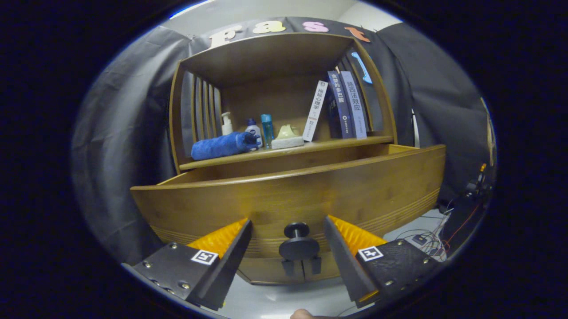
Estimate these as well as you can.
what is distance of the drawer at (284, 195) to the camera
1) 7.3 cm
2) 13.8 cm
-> 2
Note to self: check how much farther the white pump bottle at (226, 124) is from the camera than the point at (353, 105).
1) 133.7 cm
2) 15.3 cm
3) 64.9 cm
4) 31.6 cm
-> 2
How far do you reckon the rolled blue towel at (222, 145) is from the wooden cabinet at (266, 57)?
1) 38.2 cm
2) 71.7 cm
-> 1
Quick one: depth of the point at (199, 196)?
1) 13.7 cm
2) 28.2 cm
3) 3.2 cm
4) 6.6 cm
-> 1
